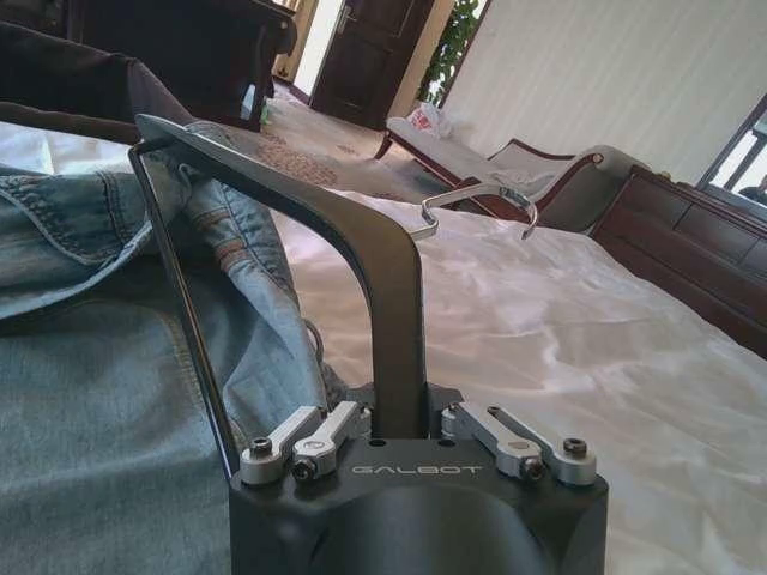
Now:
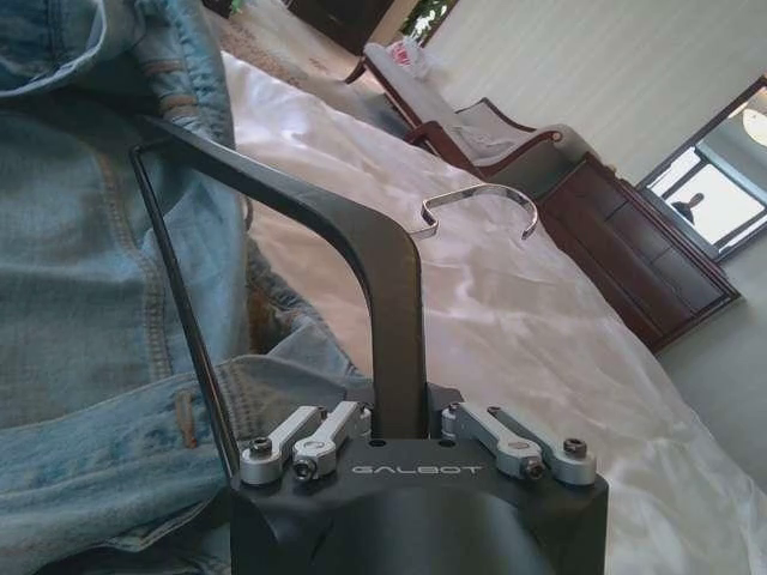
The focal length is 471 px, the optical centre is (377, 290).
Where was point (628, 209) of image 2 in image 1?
[694, 210]
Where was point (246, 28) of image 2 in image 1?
[277, 135]
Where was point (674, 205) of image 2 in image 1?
[742, 193]
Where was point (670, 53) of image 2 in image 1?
[694, 48]
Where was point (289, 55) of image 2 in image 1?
[319, 148]
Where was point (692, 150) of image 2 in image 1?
[749, 133]
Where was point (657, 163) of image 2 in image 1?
[713, 157]
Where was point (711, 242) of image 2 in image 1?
out of view
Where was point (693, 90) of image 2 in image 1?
[731, 76]
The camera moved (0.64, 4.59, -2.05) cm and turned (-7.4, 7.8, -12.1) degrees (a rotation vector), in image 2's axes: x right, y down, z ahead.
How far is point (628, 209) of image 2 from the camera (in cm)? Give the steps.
In image 1: (694, 210)
Lens distortion: small
With the camera's turn undone = (694, 210) rotated by (7.4, -7.8, 12.1) degrees = (629, 214)
Parallax in y = 214 - 209 = 5 px, too small to triangulate
Depth by eye ≈ 268.9 cm
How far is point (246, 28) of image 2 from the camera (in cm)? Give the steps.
In image 1: (277, 135)
Lens distortion: small
With the camera's turn undone = (277, 135) rotated by (7.4, -7.8, 12.1) degrees = (246, 31)
Parallax in y = 31 - 28 = 3 px, too small to triangulate
Depth by eye ≈ 320.5 cm
